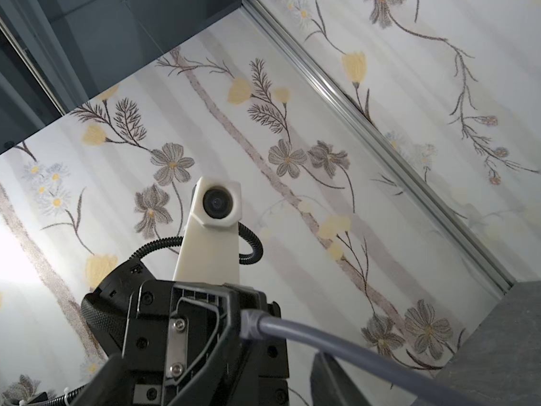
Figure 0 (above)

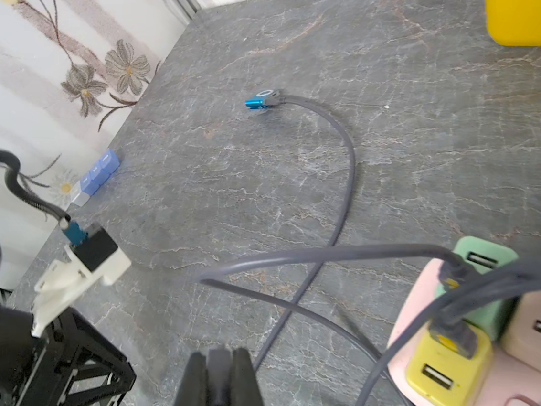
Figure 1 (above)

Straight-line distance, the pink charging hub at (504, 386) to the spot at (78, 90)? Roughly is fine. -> About 749mm.
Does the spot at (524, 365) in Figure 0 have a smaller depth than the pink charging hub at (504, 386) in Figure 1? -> Nope.
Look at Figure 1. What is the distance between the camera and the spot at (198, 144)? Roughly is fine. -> About 481mm.
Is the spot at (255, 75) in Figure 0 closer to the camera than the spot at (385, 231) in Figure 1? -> Nope.
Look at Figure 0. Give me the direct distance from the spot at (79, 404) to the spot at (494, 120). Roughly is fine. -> About 777mm.
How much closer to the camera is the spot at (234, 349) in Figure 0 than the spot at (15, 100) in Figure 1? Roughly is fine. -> 387mm.
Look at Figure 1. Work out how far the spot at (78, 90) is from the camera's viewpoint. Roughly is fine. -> About 622mm.
